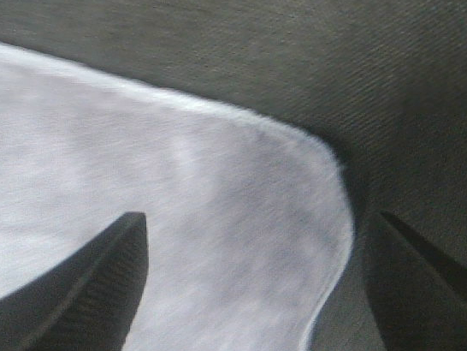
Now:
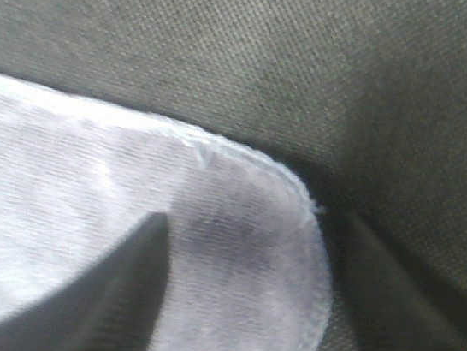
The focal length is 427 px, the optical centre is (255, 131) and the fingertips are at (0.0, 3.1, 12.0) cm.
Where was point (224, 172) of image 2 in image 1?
[268, 146]
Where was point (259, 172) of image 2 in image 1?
[295, 145]
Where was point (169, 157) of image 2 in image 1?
[227, 135]
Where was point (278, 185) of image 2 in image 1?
[310, 154]
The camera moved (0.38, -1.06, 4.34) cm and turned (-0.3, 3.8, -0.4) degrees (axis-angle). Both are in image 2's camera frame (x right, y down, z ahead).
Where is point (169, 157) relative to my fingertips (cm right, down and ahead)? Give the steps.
Same point in image 1: (227, 135)
Lens distortion: small
Corrected for the turn = (227, 135) rotated by (0.3, -3.8, 0.4) degrees = (198, 132)
Disparity in x = 198 - 169 = 29 px
Pixels from centre = 198 - 255 = -57 px
Depth = (focal length × move right - pixels from centre × move ahead) / disparity = (427 × 0.38 - (-57) × 4.34) / 29 = (162.26 - (-247.38)) / 29 = 409.64 / 29 = 14.1 cm
Right of the camera = (x - centre x) × depth / focal length = (169 - 255) × 14.1 / 427 = -2.8 cm
Down from the camera = (y - centre y) × depth / focal length = (157 - 131) × 14.1 / 427 = 0.9 cm
Offset = (right, down, depth) - fingertips = (-2.8, 0.9, 14.1) - (0.0, 3.1, 12.0) = (-2.8, -2.2, 2.1) cm
Between the fingers? no
